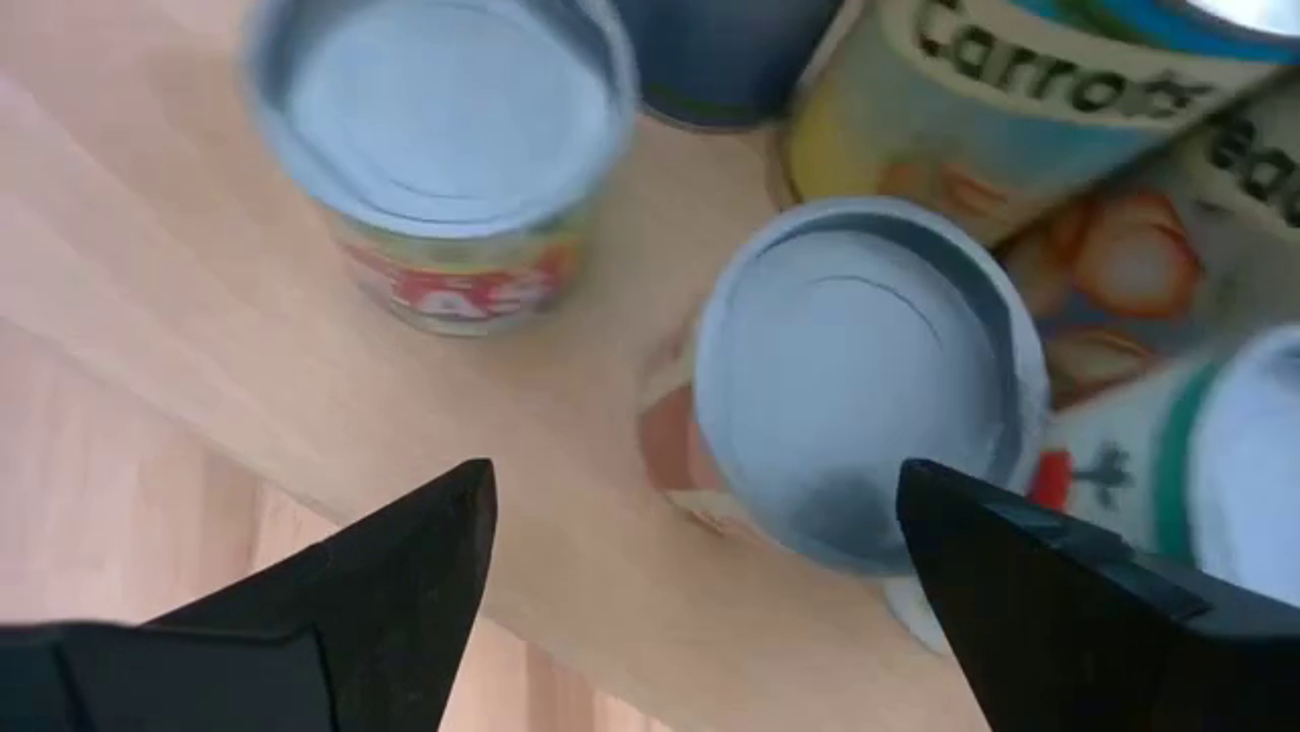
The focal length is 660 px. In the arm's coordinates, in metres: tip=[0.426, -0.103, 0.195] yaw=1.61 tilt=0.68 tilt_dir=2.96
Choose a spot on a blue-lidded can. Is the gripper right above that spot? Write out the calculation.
Blue-lidded can: pixel (724, 49)
Where the gripper would land: (708, 482)
Error right in the image ≈ 0.010 m
Error up in the image ≈ 0.104 m
Image right, in the arm's axes = (cos(yaw), sin(yaw)) = (cos(1.61), sin(1.61)) = (-0.039, 0.999)
Image up, in the arm's axes = (-sin(yaw), cos(yaw)) = (-0.999, -0.039)
Move = error right × image right + error up × image up = 0.010 × (-0.039, 0.999) + 0.104 × (-0.999, -0.039) = (-0.104, 0.006) m
New position = tip + move = (0.426, -0.103) + (-0.104, 0.006) = (0.322, -0.097) m
Distance to move = √((-0.104)² + 0.006²) = 0.104 m
Lined up (within 0.02 m)? 0.104 ≥ 0.02, so no
